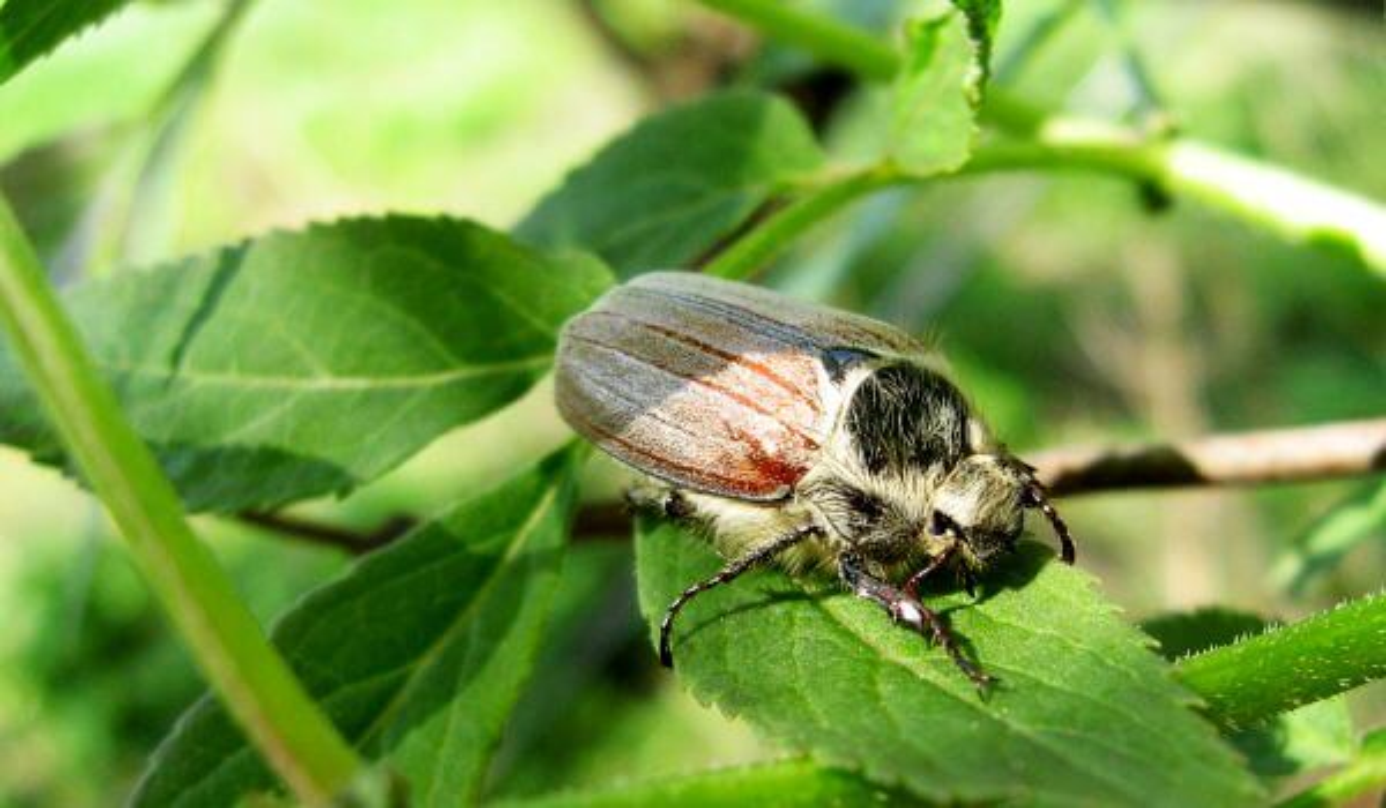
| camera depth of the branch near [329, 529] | 12.7 cm |
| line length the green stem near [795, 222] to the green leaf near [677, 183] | 0.9 cm |
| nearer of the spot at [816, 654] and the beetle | The spot at [816, 654] |
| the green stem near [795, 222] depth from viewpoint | 11.0 cm |
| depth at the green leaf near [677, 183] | 11.7 cm |
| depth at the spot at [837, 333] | 11.4 cm |
